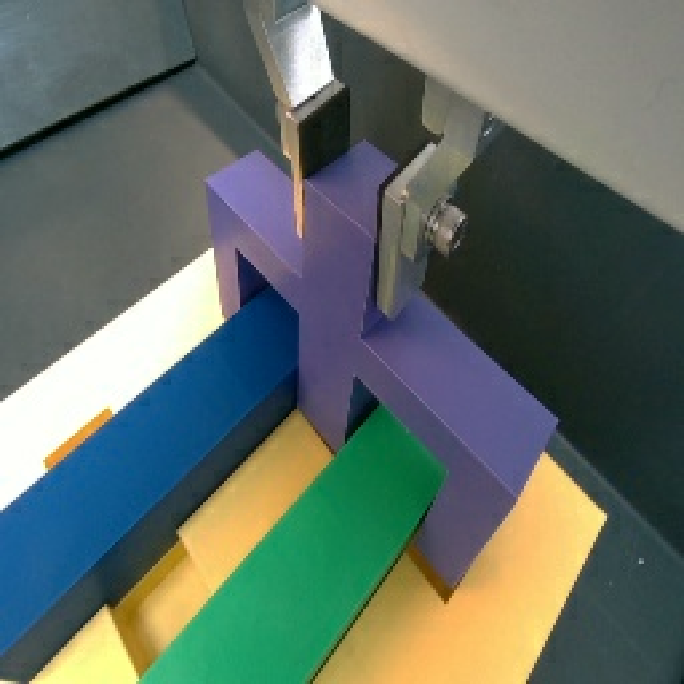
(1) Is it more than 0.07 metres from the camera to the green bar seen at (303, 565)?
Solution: yes
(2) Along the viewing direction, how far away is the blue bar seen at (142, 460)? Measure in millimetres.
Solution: 167 millimetres
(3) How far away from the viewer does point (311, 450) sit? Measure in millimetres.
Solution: 201 millimetres
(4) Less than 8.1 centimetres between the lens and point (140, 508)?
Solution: no
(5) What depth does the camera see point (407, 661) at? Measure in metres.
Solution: 0.165 metres
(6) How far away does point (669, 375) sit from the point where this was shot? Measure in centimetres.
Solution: 22.3 centimetres
